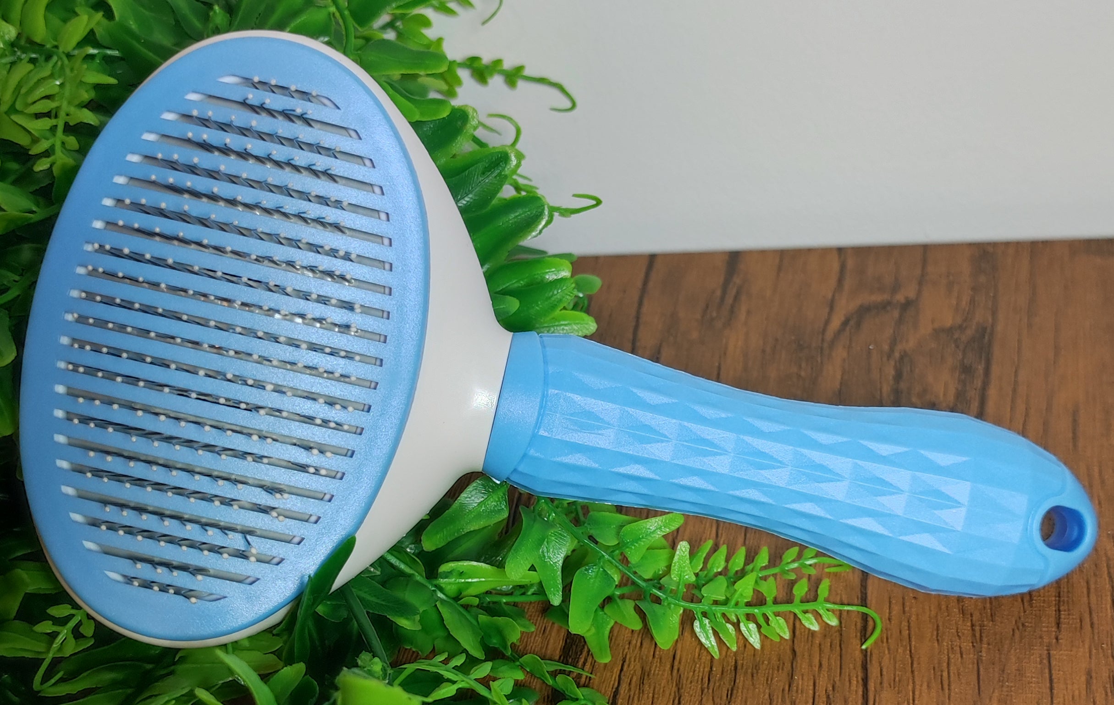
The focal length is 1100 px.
Input: Need to know how long the row of bristle pin at (216, 327) is before moving on. [m]
Output: 0.056m
Input: What distance separates the green leaf at (314, 598) from the camera, in m?
Output: 0.197m
